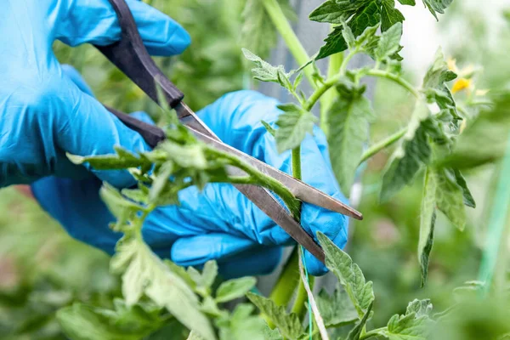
Q: I'd like to know the width of the blue latex glove near column 216, row 205. Tell me briefly.
A: About 0.097 metres, judging by the image.
Q: What would the metal scissor blade near column 266, row 168 measure tip to tip? Tell me briefly.
A: 0.099 metres.
Q: How far does the green stem near column 262, row 180 lie from the point of view of this shot? Tell me briefly.
A: Looks like 0.352 metres.
Q: how far is it the blue latex glove near column 216, row 205 to the green stem near column 262, row 180
Tell me briefly.
A: Roughly 0.135 metres.
Q: Which is further into the scene, the metal scissor blade near column 266, row 168 or the blue latex glove near column 216, row 205? Answer in a sentence.
A: I'd go with the blue latex glove.
